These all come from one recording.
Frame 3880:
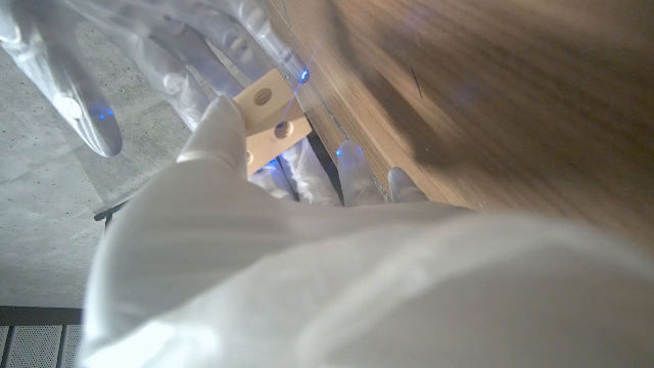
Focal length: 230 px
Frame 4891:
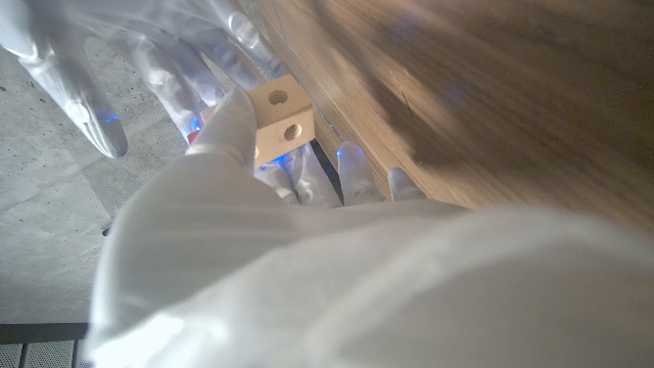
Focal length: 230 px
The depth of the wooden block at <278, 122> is 12.2 centimeters.
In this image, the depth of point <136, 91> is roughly 60.4 centimeters.
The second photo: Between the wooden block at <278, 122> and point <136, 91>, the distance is 70.5 centimeters.
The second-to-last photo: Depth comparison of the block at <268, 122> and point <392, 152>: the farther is point <392, 152>.
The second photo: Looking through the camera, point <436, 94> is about 14.1 centimeters away.
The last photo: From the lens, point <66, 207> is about 74.2 centimeters away.
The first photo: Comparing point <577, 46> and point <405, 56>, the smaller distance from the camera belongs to point <577, 46>.
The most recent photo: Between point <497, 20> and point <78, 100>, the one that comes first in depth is point <497, 20>.
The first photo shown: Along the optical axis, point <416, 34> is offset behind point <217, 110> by 3.1 centimeters.
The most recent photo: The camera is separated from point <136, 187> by 80.1 centimeters.
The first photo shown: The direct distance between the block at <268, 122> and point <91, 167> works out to 90.7 centimeters.
